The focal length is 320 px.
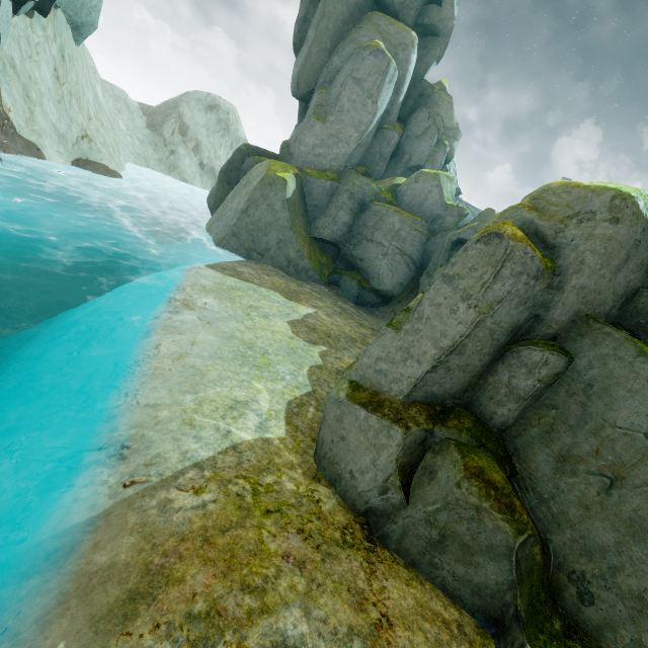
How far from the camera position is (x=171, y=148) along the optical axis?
43.9 meters

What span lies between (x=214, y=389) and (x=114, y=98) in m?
50.7

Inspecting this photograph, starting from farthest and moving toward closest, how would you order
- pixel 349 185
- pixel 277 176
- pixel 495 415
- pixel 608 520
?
pixel 349 185, pixel 277 176, pixel 495 415, pixel 608 520

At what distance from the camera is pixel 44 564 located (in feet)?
11.6

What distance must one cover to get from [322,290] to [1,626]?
675 inches

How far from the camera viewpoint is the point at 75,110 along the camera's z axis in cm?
2330

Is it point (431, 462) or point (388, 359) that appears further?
point (388, 359)

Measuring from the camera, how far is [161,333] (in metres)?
8.16

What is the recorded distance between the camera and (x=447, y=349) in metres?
4.75

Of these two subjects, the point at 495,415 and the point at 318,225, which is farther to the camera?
the point at 318,225

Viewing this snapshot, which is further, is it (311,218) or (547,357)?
(311,218)

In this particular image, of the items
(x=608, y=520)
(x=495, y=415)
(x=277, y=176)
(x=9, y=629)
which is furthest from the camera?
(x=277, y=176)

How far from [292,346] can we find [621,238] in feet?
26.1

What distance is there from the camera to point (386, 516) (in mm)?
4645

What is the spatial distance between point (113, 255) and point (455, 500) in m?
24.6

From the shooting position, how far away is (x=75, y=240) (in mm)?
19562

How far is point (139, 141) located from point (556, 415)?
2028 inches

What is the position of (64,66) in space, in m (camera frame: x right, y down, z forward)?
(-17.66, -17.52, 22.03)

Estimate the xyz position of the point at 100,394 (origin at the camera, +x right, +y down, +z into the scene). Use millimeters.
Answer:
(-4145, 1307, 6016)

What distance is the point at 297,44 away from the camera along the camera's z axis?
76.4 feet

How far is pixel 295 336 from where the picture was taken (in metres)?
11.1

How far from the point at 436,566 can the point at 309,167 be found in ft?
69.6

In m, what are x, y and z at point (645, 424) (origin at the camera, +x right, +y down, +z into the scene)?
(3.72, 1.17, 3.75)
